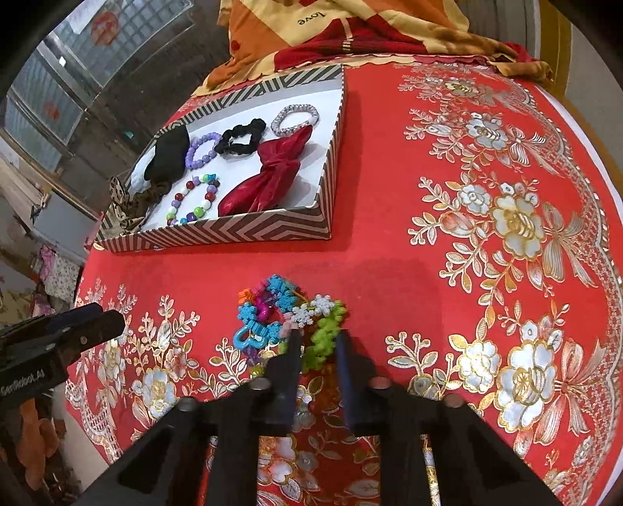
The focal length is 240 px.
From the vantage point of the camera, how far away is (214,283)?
0.174 m

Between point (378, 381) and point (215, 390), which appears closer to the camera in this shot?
point (378, 381)

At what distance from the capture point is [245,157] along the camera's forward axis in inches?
8.74

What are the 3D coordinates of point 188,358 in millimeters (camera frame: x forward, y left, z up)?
(158, 96, -63)

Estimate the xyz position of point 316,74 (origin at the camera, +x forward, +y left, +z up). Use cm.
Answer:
(21.4, -0.3, 24.5)

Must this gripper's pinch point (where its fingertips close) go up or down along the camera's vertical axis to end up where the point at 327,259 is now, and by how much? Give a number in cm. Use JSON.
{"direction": "up", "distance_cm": 4.7}

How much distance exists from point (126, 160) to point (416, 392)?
1.490 meters

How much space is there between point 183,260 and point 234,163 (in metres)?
0.114

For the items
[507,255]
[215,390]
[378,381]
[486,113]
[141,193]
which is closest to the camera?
[378,381]

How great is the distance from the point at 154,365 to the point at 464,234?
0.856 feet

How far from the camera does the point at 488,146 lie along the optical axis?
150 millimetres

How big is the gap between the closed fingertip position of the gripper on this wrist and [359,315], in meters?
0.029

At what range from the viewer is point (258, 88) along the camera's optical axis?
0.786 ft

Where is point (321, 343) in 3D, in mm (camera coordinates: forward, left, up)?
(122, -4, -35)

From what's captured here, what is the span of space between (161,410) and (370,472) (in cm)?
16.8

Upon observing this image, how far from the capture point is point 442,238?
0.137 m

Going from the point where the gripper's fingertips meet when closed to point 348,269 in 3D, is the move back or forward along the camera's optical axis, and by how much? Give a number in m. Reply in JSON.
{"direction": "forward", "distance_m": 0.019}

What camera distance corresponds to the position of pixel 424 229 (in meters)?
0.143

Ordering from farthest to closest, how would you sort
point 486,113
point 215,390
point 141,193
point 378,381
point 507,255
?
point 141,193 > point 486,113 > point 215,390 > point 507,255 > point 378,381

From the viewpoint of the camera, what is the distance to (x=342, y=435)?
112mm

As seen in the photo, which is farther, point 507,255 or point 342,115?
point 342,115

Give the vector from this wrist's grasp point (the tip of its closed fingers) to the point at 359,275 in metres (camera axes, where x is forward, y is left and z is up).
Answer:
(0.015, -0.026, 0.037)

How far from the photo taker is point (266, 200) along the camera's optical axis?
15.4cm

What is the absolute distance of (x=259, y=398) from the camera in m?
0.072

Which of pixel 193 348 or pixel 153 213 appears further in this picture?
pixel 153 213

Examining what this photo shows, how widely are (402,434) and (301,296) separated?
0.097m

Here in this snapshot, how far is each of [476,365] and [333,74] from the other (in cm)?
31.6
